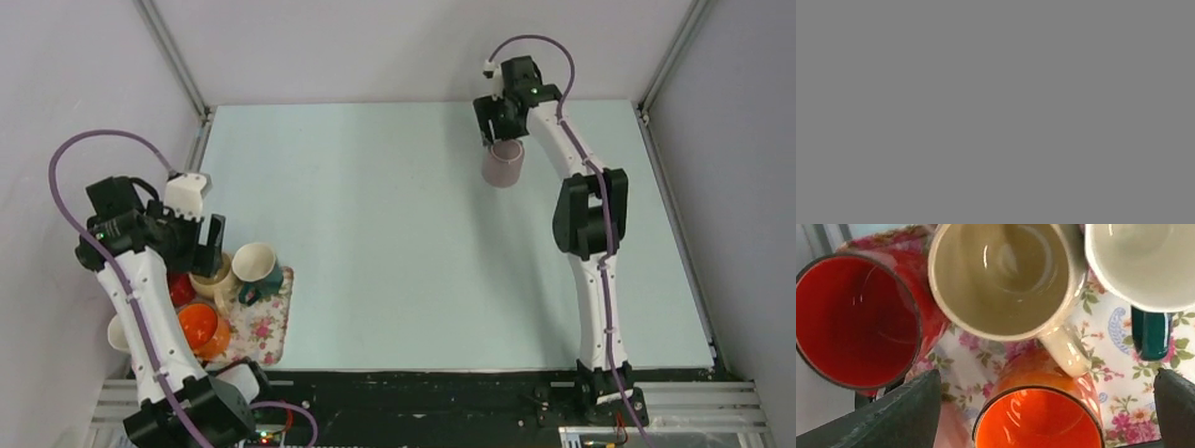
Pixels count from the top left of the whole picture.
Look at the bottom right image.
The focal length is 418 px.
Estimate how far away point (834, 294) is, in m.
0.29
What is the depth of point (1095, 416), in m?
0.27
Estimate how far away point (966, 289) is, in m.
0.27
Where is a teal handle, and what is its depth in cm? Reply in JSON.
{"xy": [1152, 335], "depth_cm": 23.7}
